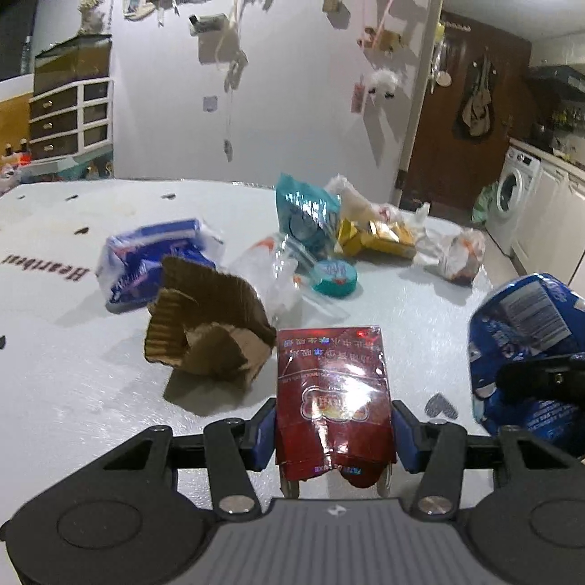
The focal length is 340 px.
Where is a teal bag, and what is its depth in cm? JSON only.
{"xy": [308, 212], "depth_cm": 34.3}
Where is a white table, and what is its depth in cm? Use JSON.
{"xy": [67, 293], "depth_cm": 28.8}
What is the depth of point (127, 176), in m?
1.092
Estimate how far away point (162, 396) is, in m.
0.221
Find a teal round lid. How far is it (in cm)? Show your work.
Location: (337, 279)
Endpoints: (312, 278), (357, 278)
Size in the image = 357 − 312 = 45 px
True size ≈ 4.6 cm
Distance = focal length × true size / size in the image = 340 × 4.6 / 45 = 34.8 cm
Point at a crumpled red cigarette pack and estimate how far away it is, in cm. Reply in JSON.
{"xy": [332, 383], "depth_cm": 13.9}
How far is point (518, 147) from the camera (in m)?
2.200
